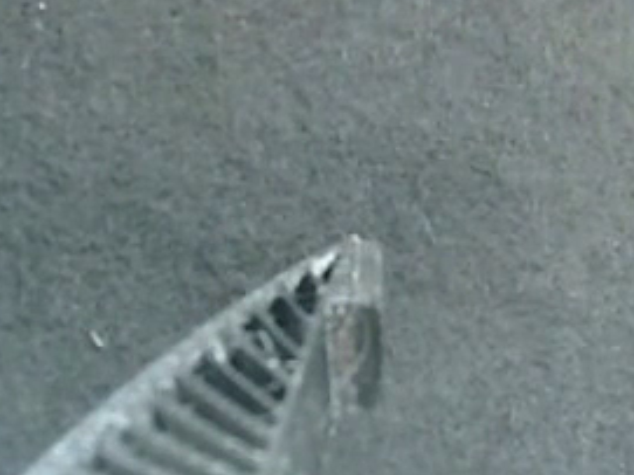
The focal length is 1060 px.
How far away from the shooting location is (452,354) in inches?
6.15

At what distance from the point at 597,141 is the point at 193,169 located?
0.203 ft

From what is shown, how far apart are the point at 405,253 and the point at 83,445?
70mm

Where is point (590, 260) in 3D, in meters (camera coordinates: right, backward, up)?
(0.041, -0.159, -0.004)

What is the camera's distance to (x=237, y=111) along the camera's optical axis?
161mm

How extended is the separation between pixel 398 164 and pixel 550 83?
2.8 cm

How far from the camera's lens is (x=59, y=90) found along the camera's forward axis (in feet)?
0.53

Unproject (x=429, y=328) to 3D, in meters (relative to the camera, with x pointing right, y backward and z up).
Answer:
(0.016, -0.157, -0.013)

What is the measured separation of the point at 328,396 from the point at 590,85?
0.240ft

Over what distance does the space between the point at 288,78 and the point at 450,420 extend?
0.06m

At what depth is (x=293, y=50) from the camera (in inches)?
6.39

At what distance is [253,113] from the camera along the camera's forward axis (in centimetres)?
16.1

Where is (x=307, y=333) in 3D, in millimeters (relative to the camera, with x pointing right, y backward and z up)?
(-1, -116, -10)

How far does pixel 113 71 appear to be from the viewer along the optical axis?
16.1 centimetres

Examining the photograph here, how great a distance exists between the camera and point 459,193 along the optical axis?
160 millimetres

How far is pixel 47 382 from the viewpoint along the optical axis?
0.506 feet

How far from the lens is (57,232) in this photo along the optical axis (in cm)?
15.7

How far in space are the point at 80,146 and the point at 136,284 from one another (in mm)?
22
